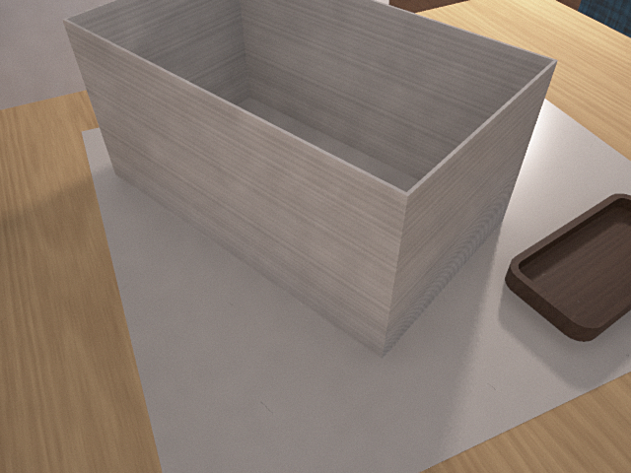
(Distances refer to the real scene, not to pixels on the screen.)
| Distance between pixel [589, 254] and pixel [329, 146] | 8 inches |
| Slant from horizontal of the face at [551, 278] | 0 deg |
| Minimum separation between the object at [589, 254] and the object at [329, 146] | 1 inch |
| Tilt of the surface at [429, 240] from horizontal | 90 deg |
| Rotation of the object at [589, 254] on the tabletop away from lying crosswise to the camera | 35 deg |
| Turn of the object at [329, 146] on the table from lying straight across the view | 40 deg |
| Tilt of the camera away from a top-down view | 44 deg |
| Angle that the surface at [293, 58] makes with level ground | 90 deg |
